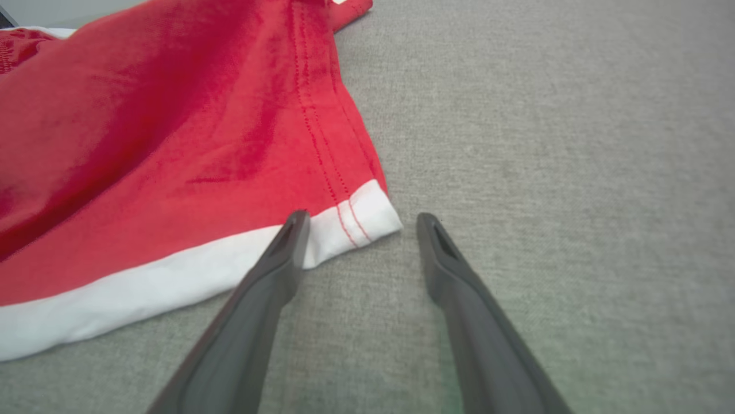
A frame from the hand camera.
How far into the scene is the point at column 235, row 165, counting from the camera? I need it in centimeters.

11.6 cm

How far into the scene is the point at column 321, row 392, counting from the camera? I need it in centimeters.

7.9 cm

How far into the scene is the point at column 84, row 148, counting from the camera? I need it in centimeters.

10.0 cm

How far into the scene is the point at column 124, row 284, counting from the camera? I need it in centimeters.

9.5 cm

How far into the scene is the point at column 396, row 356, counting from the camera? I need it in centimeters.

8.1 cm

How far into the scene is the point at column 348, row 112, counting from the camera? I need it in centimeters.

13.0 cm

